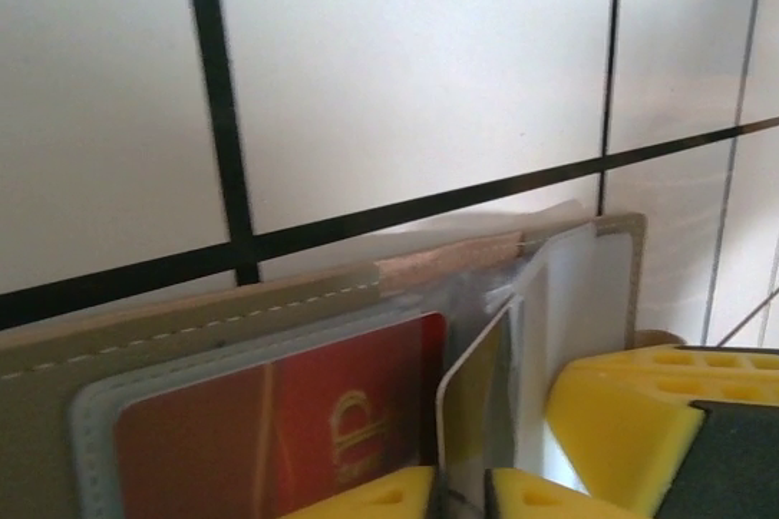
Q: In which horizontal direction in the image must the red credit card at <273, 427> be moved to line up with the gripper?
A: right
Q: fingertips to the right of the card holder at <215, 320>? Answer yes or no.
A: Yes.
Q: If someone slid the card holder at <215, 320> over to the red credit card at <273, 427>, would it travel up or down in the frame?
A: down
